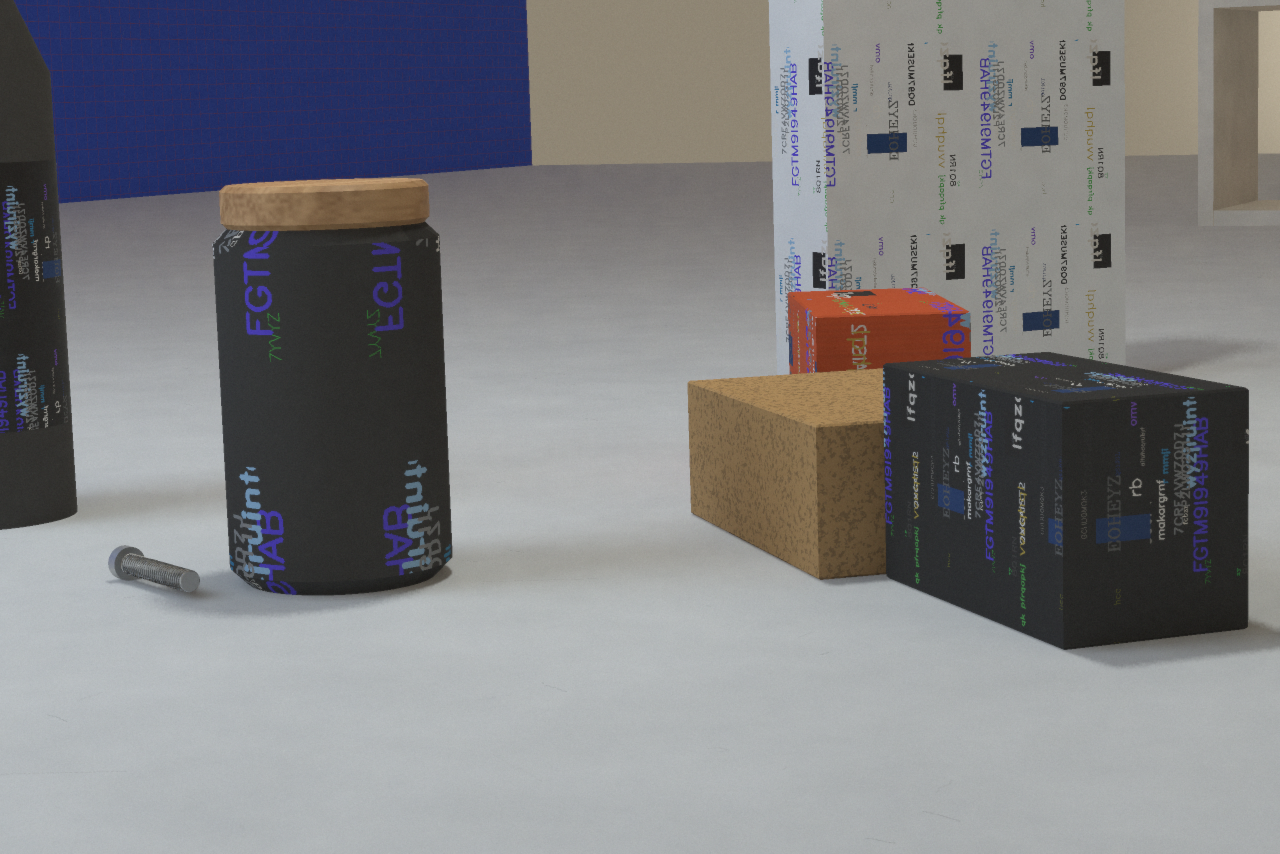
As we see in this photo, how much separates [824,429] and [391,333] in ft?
0.502

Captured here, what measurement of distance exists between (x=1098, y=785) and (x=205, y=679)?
0.913ft

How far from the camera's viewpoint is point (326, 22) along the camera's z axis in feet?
17.526

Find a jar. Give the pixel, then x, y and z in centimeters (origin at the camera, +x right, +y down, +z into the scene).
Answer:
[332,385], at (-10.5, -1.4, 83.2)

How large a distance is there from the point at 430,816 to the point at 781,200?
0.759m

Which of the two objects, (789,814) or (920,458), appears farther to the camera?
(920,458)

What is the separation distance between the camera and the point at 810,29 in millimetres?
1260

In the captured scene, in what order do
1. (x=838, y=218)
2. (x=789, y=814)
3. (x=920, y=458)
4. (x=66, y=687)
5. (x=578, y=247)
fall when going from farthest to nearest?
(x=578, y=247) > (x=838, y=218) > (x=920, y=458) > (x=66, y=687) > (x=789, y=814)

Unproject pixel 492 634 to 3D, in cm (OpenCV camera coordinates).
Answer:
(-4.7, 6.6, 77.8)

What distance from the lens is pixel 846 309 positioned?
1056 millimetres

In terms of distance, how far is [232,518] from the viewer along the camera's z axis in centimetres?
86.0

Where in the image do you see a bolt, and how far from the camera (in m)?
(150, 570), 0.864 m

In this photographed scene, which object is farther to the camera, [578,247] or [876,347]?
[578,247]

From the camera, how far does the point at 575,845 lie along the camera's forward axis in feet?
1.825

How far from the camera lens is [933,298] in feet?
3.600

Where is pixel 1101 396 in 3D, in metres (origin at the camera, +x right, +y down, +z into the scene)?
(0.139, -0.009, 0.732)

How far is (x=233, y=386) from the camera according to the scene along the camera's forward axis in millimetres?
847

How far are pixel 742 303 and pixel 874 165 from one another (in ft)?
2.279

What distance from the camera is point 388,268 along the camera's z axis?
835mm
